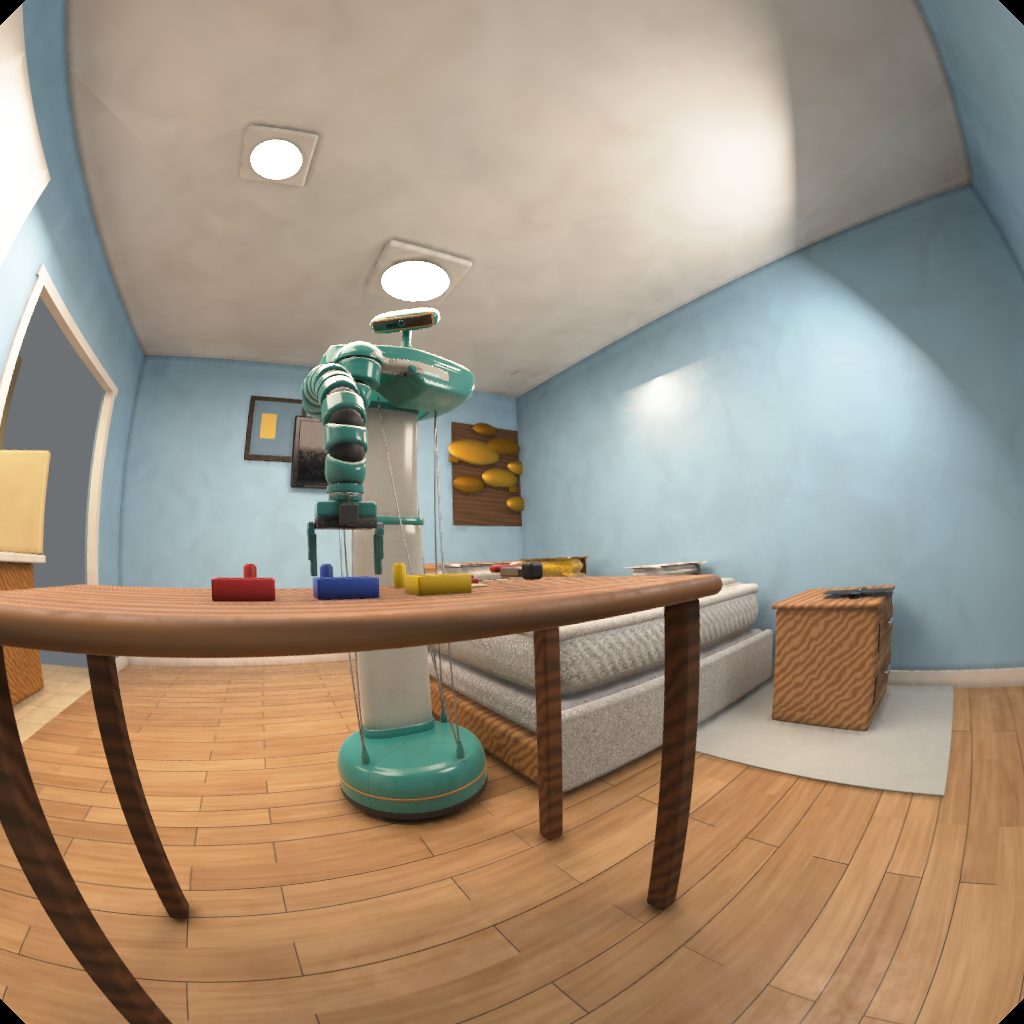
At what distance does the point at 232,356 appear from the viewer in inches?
121.77

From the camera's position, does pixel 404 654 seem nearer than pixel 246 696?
Yes

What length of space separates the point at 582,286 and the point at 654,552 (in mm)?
2022

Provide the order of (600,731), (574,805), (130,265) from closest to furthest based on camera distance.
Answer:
(574,805) → (600,731) → (130,265)

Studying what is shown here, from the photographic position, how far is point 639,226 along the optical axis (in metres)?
2.019

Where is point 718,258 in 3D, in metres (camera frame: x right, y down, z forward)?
(1.356, -1.664, 2.225)

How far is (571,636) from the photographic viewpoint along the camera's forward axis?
1.416 metres

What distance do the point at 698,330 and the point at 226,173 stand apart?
3149mm

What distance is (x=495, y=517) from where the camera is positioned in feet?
14.626

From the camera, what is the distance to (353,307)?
8.966 ft

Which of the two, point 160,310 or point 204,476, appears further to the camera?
point 204,476

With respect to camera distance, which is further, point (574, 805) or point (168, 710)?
point (168, 710)

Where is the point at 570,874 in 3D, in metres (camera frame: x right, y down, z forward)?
(0.152, 0.943, 0.819)

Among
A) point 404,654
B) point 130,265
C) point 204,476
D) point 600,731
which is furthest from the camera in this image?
point 204,476

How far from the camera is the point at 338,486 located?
705mm

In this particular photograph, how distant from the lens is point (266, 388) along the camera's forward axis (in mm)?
3316

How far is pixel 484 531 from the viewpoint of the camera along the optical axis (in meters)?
4.384

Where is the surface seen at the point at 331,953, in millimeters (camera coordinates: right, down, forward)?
(-379, 926, 485)

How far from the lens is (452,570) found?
9.379 ft

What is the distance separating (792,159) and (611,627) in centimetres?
245.3

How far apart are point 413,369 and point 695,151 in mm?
1752

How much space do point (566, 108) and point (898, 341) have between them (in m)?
2.079

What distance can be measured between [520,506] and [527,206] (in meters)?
3.117
